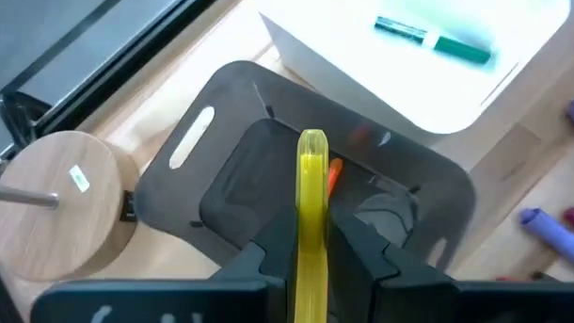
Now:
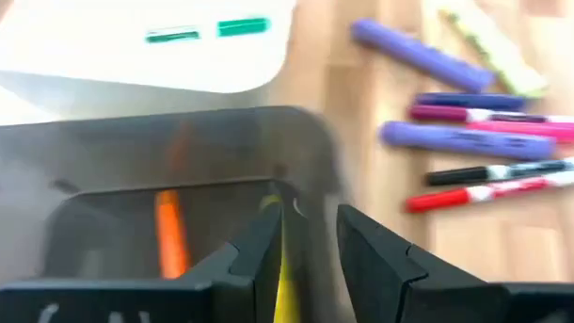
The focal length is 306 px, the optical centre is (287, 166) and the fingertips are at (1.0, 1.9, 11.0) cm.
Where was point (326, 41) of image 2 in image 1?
[535, 101]
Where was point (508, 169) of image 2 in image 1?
out of view
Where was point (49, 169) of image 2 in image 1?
[266, 98]
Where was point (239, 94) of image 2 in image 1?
[424, 131]
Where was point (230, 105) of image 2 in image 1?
[409, 135]
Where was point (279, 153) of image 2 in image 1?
[424, 181]
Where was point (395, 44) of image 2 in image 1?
out of view
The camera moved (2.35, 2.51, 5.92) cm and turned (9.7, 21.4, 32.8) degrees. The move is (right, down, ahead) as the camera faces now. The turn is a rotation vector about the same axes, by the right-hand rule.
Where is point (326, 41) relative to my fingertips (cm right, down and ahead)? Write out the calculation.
Match in image 1: (535, 101)
Lens distortion: small
With the camera's turn undone = (535, 101) rotated by (-9.7, -21.4, -32.8) degrees = (339, 87)
Disparity in y = 87 - 41 = 46 px
Pixels from centre = 87 - 166 = -79 px
Depth = (focal length · move down - pixels from centre · move ahead) / disparity = (306 · 2.51 - (-79) · 5.92) / 46 = (768.06 - (-467.68)) / 46 = 1235.74 / 46 = 26.9 cm
Right of the camera = (x - centre x) · depth / focal length = (326 - 287) · 26.9 / 306 = 3.4 cm
Down from the camera = (y - centre y) · depth / focal length = (41 - 166) · 26.9 / 306 = -11.0 cm
Offset = (right, down, depth) - fingertips = (3.4, -11.0, 26.9) - (1.0, 1.9, 11.0) = (2.4, -12.9, 15.9) cm
If I closed now, would that point be between the fingertips? no
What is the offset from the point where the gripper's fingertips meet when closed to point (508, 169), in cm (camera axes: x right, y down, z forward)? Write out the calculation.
Match in image 1: out of view, so can't triangulate
Depth ≈ 22.1 cm
Right of the camera ≈ 16.2 cm
Down from the camera ≈ 0.3 cm
Offset = (right, down, depth) - fingertips = (16.2, 0.3, 22.1) - (1.0, 1.9, 11.0) = (15.2, -1.6, 11.1) cm
If I closed now, would that point be between the fingertips? no
